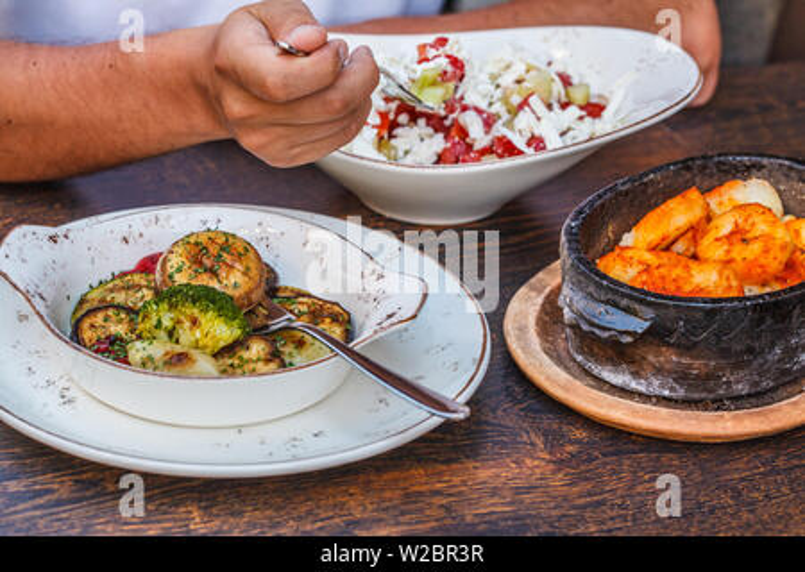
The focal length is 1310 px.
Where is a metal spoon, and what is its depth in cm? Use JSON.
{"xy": [367, 365], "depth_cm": 74.7}
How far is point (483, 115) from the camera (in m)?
1.046
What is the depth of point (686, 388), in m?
0.793
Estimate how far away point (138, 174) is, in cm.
111.8
